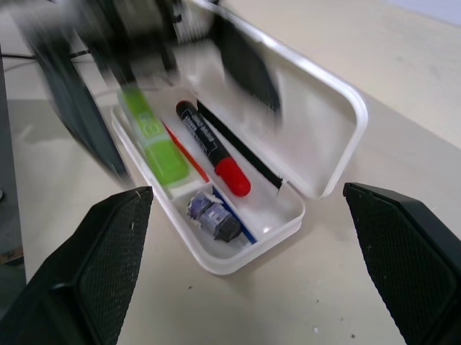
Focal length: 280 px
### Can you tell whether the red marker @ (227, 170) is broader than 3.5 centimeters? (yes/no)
No

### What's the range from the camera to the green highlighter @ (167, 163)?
About 23.5 centimeters

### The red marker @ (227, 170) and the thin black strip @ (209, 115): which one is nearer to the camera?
The red marker

